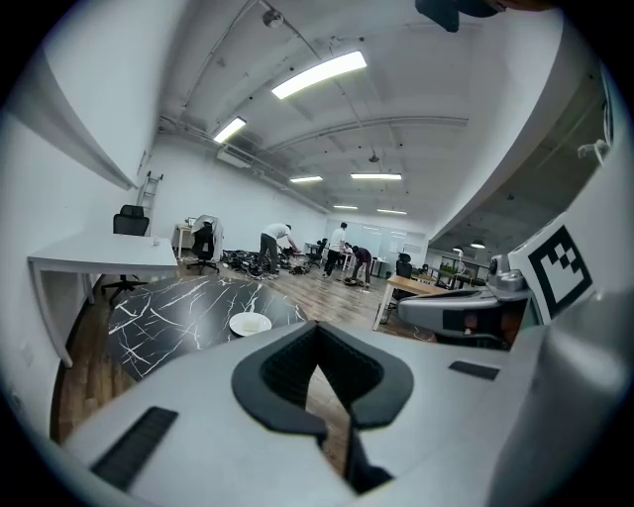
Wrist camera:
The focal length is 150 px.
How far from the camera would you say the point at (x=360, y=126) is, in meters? 2.285
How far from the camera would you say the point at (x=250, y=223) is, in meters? 4.766
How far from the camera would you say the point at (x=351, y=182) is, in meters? 5.521
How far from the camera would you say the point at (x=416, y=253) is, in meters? 5.617
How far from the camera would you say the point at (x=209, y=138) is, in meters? 2.690
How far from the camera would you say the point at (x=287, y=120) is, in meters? 2.546
